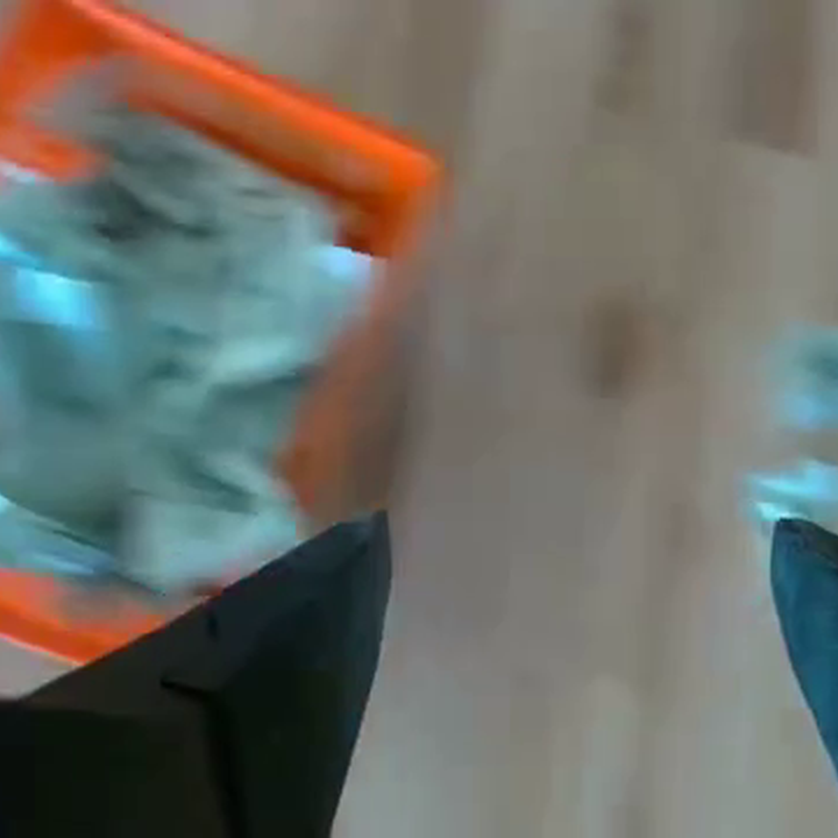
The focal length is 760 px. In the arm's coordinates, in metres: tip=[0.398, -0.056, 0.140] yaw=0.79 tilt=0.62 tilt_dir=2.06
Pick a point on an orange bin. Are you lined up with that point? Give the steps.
Orange bin: at (268, 119)
Going straight down, the gripper lands at: (467, 585)
Offset right in the picture ~ -0.064 m
Offset up in the picture ~ 0.121 m
Picture right, in the arm's axes = (cos(yaw), sin(yaw)) = (cos(0.79), sin(0.79)) = (0.704, 0.710)
Picture up, in the arm's axes = (-sin(yaw), cos(yaw)) = (-0.710, 0.704)
Move = offset right * picture right + offset up * picture up = -0.064 * (0.704, 0.710) + 0.121 * (-0.710, 0.704) = (-0.131, 0.040) m
Target = tip + move = (0.398, -0.056) + (-0.131, 0.040) = (0.267, -0.016) m
Length of the move = sqrt((-0.131)**2 + 0.040**2) = 0.137 m
Lined up (within 0.02 m)? 0.137 >= 0.02, so no
